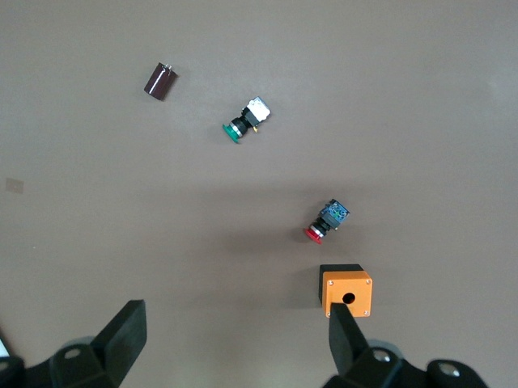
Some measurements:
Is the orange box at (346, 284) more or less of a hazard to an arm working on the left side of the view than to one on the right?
less
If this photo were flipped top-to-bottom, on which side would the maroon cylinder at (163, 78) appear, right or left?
left
